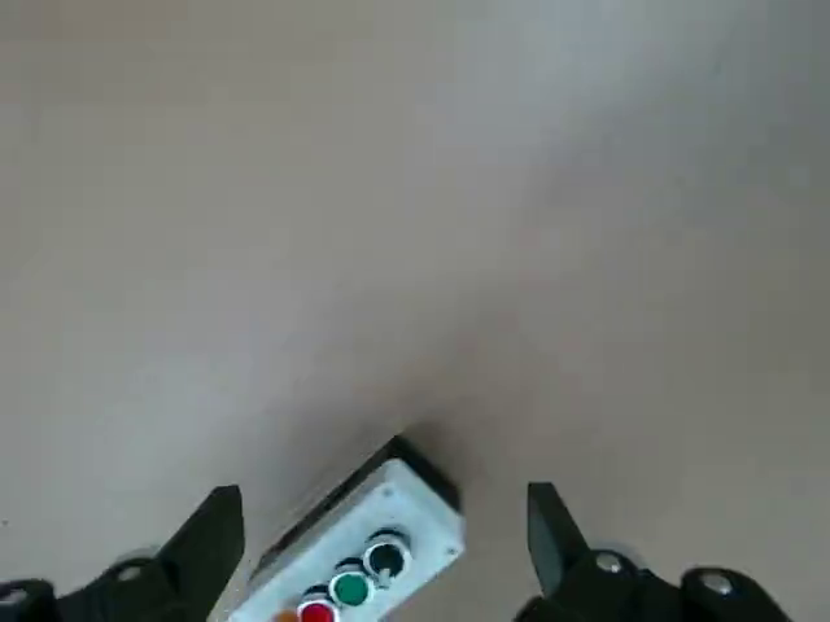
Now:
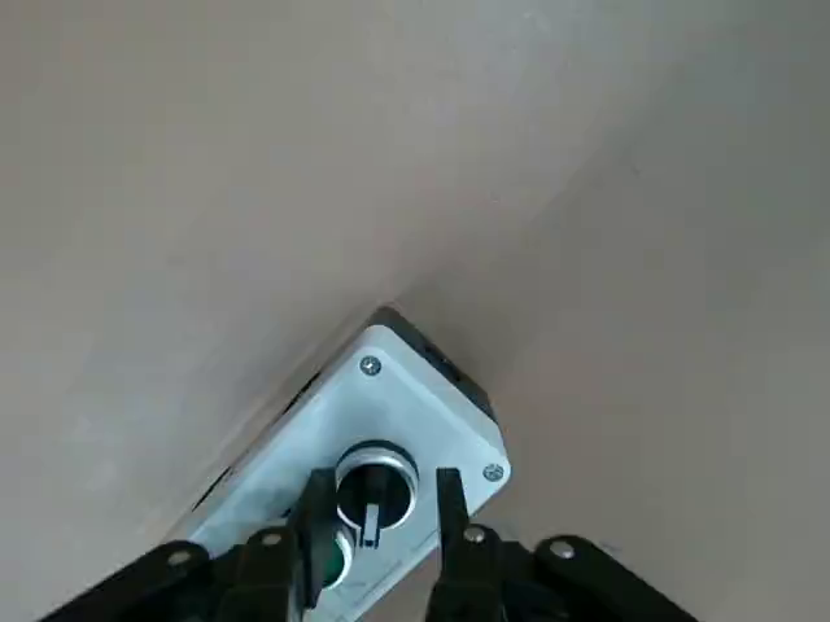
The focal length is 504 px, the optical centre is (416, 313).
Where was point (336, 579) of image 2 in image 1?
[361, 603]
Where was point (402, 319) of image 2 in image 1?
[409, 443]
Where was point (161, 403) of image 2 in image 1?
[259, 481]
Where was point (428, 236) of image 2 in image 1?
[427, 395]
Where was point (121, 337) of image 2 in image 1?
[237, 441]
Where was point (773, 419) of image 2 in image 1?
[645, 515]
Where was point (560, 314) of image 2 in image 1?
[508, 444]
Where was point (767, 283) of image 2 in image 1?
[639, 433]
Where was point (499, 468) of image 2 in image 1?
[456, 548]
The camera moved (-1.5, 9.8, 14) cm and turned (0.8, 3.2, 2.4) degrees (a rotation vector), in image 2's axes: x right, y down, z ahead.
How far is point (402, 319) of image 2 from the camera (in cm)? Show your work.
Match in image 1: (409, 443)
Lens distortion: small
Corrected for the turn = (409, 443) rotated by (-0.8, -3.2, -2.4) degrees = (386, 452)
Disparity in y = 452 - 319 = 133 px
Pixels from centre = 452 - 313 = 139 px
Depth = (focal length × move down - pixels from centre × move ahead) / disparity = (504 × 9.8 - 139 × 14) / 133 = (4939.2 - 1946) / 133 = 2993.2 / 133 = 22.5 cm
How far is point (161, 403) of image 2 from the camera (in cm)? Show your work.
Match in image 1: (259, 481)
Lens distortion: small
Corrected for the turn = (259, 481) rotated by (-0.8, -3.2, -2.4) degrees = (234, 499)
Disparity in y = 499 - 403 = 96 px
Pixels from centre = 499 - 313 = 186 px
Depth = (focal length × move down - pixels from centre × move ahead) / disparity = (504 × 9.8 - 186 × 14) / 96 = (4939.2 - 2604) / 96 = 2335.2 / 96 = 24.3 cm
